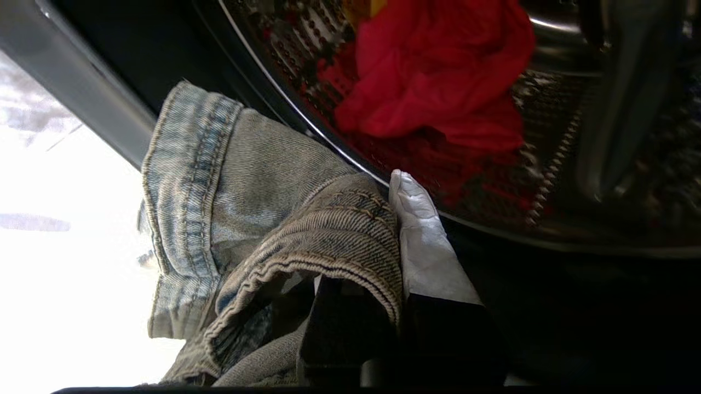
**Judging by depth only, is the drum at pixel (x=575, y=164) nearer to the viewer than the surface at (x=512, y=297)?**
No

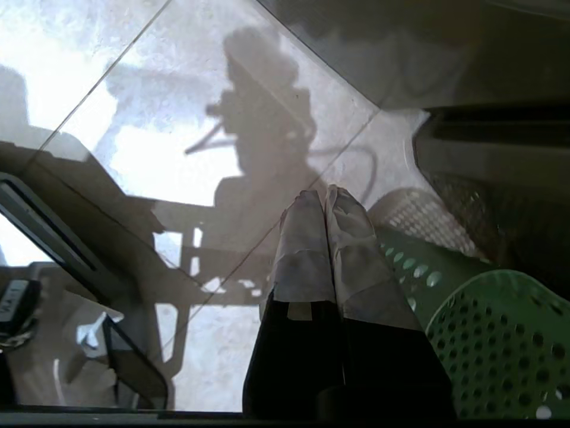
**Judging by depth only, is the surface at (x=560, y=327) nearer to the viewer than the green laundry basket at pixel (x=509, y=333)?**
Yes

